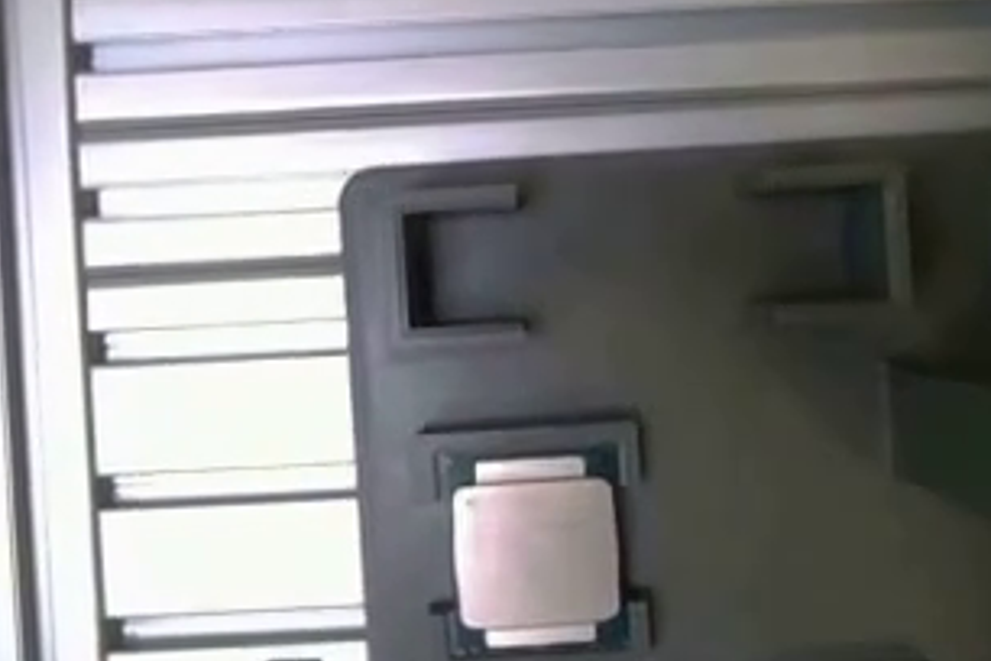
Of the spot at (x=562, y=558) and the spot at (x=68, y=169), the spot at (x=562, y=558) is higher.
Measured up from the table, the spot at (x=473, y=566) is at 2 cm.
